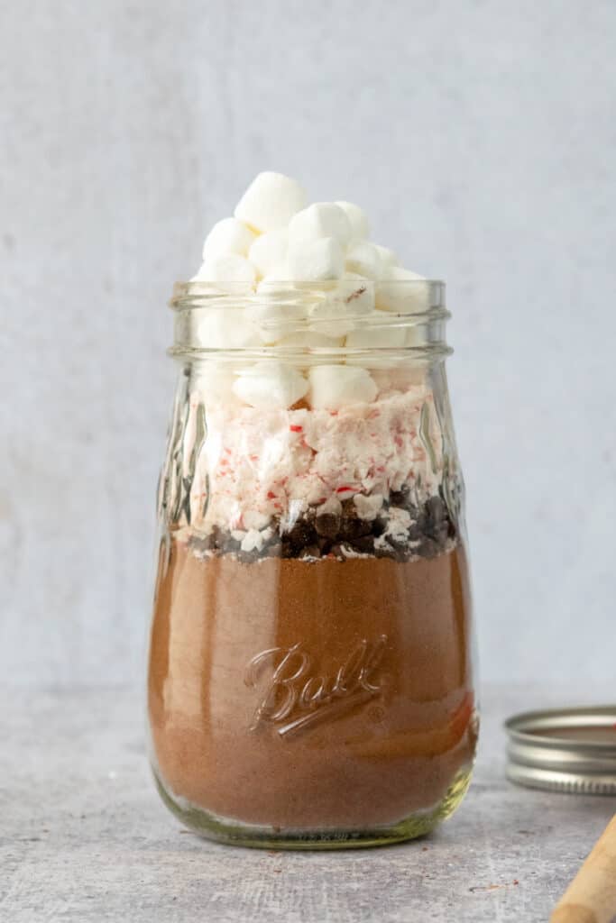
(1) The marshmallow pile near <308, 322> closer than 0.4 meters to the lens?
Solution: No
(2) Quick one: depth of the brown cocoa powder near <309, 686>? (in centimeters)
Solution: 48.3 centimeters from the camera.
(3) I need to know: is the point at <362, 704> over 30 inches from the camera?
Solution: No
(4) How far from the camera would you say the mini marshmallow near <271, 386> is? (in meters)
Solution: Estimated at 0.485 meters.
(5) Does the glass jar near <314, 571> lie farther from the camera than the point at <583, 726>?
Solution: No
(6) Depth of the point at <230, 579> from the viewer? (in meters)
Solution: 0.490 meters or so.
